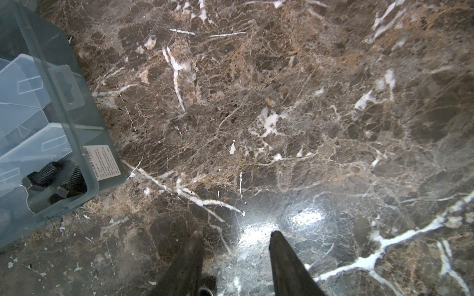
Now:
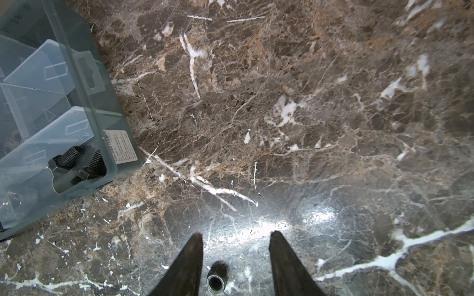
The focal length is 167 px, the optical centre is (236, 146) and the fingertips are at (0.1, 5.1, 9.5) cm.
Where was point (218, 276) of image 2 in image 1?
[207, 289]
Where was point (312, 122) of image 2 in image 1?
[293, 132]
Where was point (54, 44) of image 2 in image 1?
[29, 58]
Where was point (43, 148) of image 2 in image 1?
[16, 166]
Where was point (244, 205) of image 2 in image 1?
[231, 215]
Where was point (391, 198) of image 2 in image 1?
[367, 202]
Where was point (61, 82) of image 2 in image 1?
[37, 95]
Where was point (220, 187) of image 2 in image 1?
[207, 198]
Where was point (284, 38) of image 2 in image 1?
[264, 53]
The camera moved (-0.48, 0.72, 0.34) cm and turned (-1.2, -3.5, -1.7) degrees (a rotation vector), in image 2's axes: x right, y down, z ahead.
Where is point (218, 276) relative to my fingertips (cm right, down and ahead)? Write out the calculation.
In image 1: (207, 289)
Lens distortion: small
Without the rotation = (207, 289) rotated by (1.2, 3.5, 1.7) degrees = (214, 281)
Shift in y = 281 − 276 = 5 px, too small to triangulate
Depth by eye ≈ 18.0 cm
Right of the camera ≈ -1.9 cm
Down from the camera ≈ 13.1 cm
From the fingertips = (right, down, depth) − fingertips = (-1.9, 13.1, 18.0) − (0.1, 5.1, 9.5) = (-2.0, 8.0, 8.5) cm
Is that point where the fingertips would close? no
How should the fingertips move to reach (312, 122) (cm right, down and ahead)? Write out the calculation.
In image 1: (293, 132)
Lens distortion: small
Without the rotation = (293, 132) rotated by (1.2, 3.5, 1.7) degrees = (305, 130)
Shift in y = 130 − 122 = 8 px, too small to triangulate
Depth by eye ≈ 16.4 cm
Right of the camera ≈ 7.5 cm
Down from the camera ≈ -2.2 cm
From the fingertips = (right, down, depth) − fingertips = (7.5, -2.2, 16.4) − (0.1, 5.1, 9.5) = (7.4, -7.3, 6.9) cm
Is that point where the fingertips would close? no
